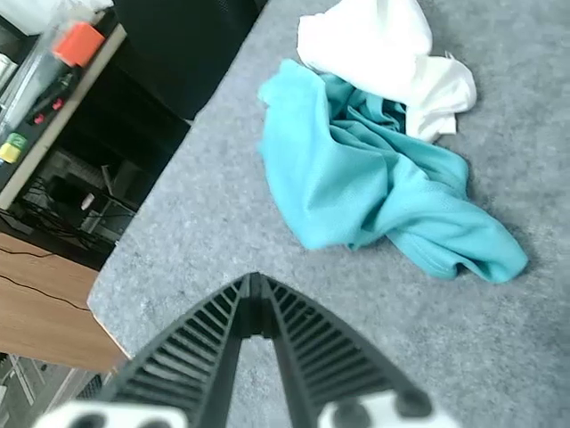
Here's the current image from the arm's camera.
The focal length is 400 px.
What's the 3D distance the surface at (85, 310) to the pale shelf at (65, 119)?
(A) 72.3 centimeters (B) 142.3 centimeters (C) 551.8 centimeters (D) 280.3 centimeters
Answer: (A) 72.3 centimeters
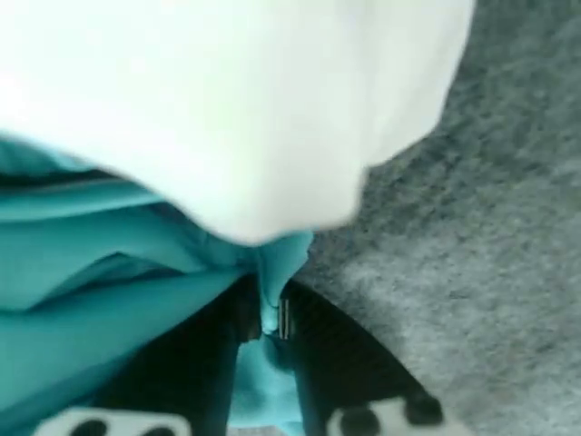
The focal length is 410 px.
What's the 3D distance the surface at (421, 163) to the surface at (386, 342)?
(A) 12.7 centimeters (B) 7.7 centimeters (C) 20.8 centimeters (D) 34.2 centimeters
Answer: (B) 7.7 centimeters
